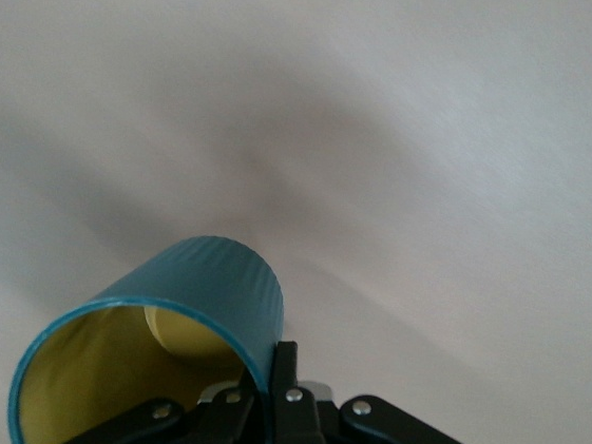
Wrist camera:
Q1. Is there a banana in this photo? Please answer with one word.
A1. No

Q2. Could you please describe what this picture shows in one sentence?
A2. A black robotic gripper is holding a blue cup with a yellow inside, tipped on its side in front of a plain, pale surface with soft shadows.

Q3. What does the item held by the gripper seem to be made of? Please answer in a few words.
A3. It seems to be plastic.

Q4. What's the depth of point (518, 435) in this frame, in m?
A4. 0.263

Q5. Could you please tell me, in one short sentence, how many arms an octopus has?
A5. An octopus has eight arms.

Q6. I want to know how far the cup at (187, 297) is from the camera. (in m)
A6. 0.130

